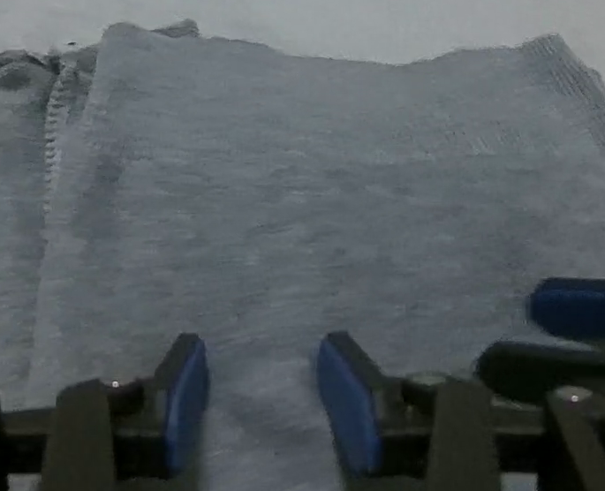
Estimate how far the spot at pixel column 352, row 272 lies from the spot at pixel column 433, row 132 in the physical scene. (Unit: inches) 3.0 inches
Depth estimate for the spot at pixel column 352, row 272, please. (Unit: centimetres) 18.9 centimetres
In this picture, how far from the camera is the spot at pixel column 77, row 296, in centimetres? 16.6 centimetres
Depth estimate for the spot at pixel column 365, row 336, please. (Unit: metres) 0.178 metres
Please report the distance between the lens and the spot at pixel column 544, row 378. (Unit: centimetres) 16.4 centimetres
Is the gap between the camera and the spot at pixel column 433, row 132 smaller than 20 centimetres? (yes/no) no
